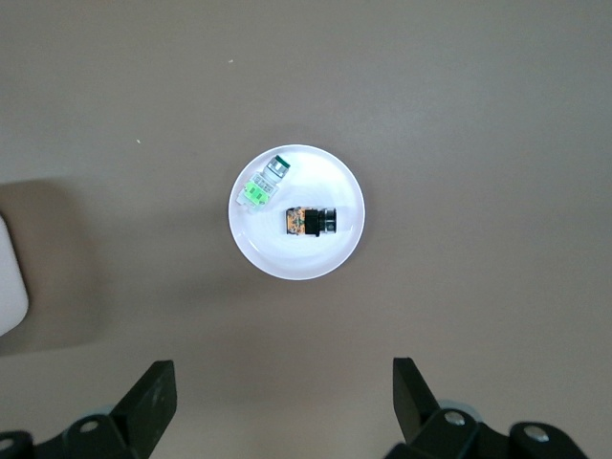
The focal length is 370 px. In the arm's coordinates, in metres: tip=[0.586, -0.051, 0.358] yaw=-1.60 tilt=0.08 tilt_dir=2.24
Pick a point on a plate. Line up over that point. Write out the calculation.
Plate: at (317, 182)
Spot straight below the gripper: (313, 233)
Error right in the image ≈ 0.005 m
Error up in the image ≈ 0.066 m
Image right, in the arm's axes = (cos(yaw), sin(yaw)) = (cos(-1.60), sin(-1.60)) = (-0.029, -1.000)
Image up, in the arm's axes = (-sin(yaw), cos(yaw)) = (1.000, -0.029)
Move = error right * image right + error up * image up = 0.005 * (-0.029, -1.000) + 0.066 * (1.000, -0.029) = (0.066, -0.007) m
New position = tip + move = (0.586, -0.051) + (0.066, -0.007) = (0.652, -0.058) m
Distance to move = sqrt(0.066^2 + (-0.007)^2) = 0.066 m
Lined up before the move (within 0.02 m)? 0.066 >= 0.02, so no
